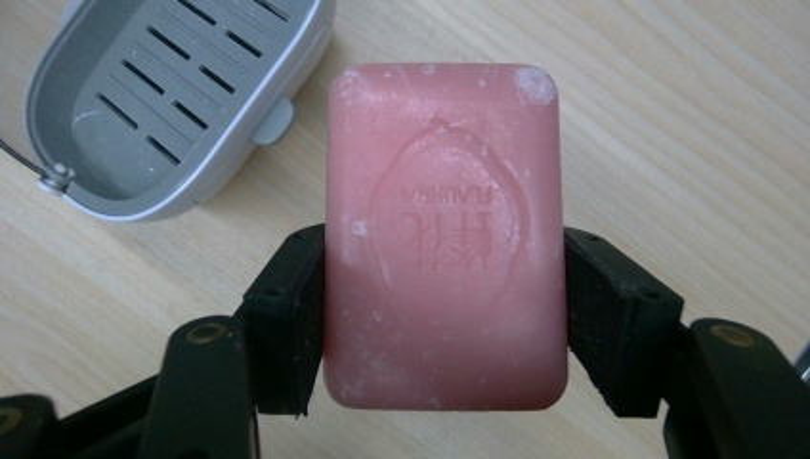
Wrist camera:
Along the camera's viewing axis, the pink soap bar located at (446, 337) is 8.4 cm out.
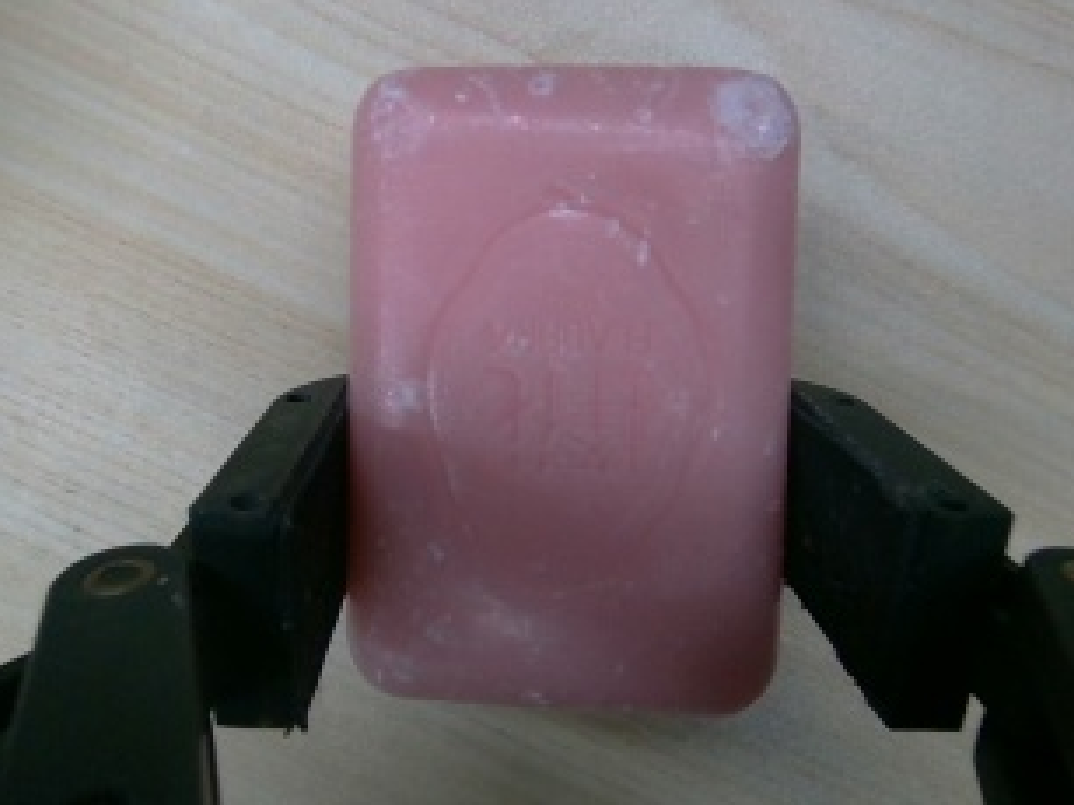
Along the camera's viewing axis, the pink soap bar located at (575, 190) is 7.8 cm out.
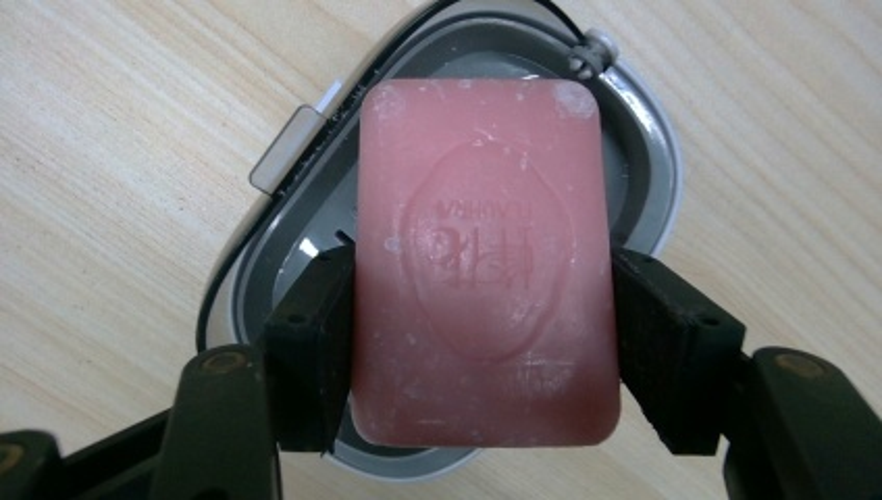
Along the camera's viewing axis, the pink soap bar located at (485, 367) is 8.4 cm out.
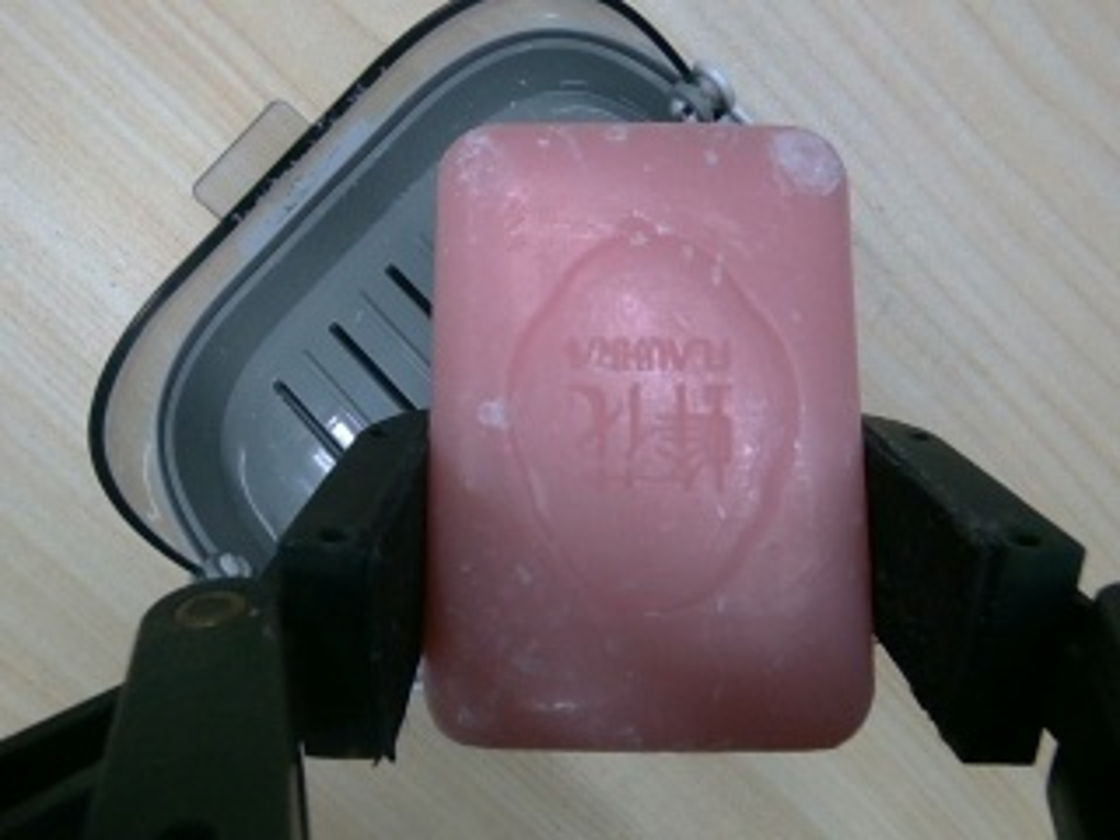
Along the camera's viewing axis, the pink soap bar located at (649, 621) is 8.4 cm out.
